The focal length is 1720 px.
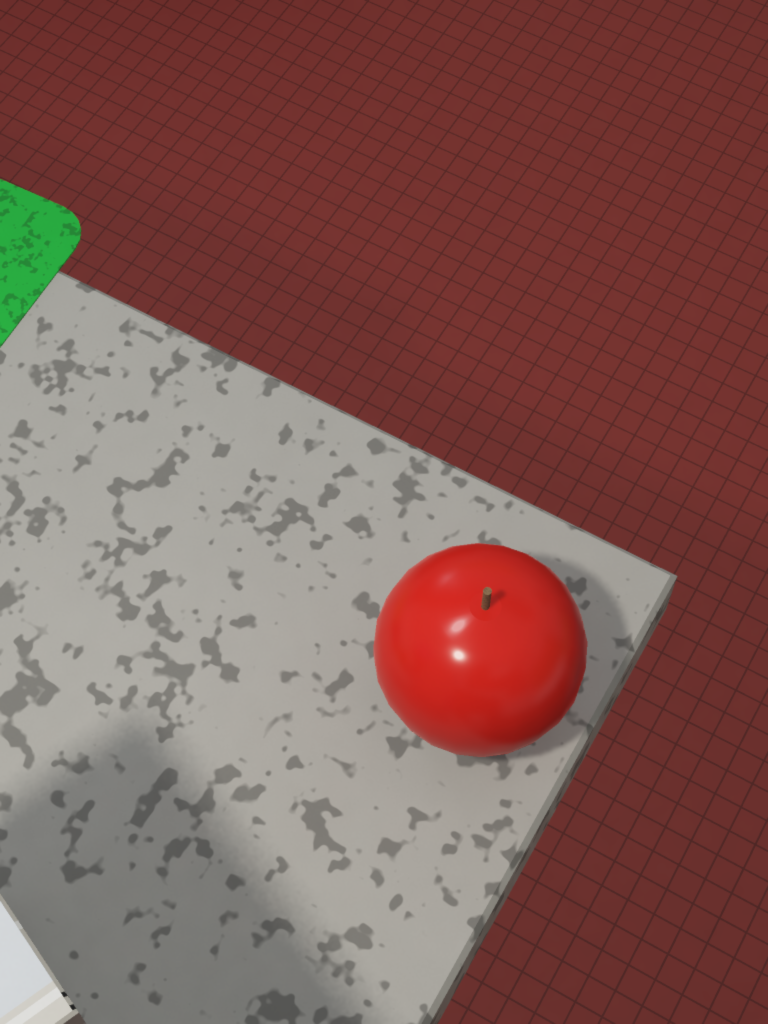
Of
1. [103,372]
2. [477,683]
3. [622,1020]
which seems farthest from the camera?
[622,1020]

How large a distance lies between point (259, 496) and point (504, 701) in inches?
5.21

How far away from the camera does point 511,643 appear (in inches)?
19.50

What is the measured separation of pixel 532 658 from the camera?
497 mm

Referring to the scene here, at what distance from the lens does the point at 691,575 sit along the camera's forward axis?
1632mm

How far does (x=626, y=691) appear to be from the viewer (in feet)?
5.164

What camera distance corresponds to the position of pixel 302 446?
595 mm

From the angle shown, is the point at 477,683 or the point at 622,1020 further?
the point at 622,1020

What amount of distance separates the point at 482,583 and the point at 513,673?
28mm

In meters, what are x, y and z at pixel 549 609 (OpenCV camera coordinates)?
(0.049, 0.029, 0.504)

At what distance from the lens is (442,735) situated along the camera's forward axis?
0.507m

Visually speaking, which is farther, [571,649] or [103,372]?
[103,372]

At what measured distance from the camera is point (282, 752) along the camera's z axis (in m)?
0.541

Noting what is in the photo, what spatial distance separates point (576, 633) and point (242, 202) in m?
1.402

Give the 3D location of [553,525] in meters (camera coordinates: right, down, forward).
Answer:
(0.057, 0.005, 0.580)

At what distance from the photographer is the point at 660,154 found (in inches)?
74.07

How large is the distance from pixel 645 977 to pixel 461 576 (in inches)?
40.68

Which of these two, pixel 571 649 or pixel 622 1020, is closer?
pixel 571 649

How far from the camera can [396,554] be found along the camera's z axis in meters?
0.575

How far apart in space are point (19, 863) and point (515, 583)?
174 millimetres

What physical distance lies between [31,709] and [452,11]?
5.197ft

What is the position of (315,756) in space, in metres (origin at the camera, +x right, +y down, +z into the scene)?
(-0.022, 0.077, 0.540)

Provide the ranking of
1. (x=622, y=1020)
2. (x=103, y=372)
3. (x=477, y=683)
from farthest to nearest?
1. (x=622, y=1020)
2. (x=103, y=372)
3. (x=477, y=683)
